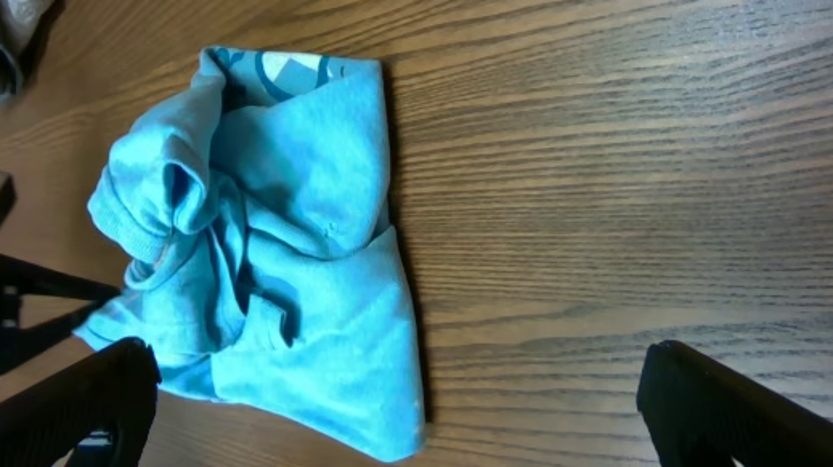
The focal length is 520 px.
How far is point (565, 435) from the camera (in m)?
0.233
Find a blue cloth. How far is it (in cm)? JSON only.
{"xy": [239, 199], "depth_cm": 28.2}
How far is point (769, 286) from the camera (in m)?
0.180
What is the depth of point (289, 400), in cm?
29.0
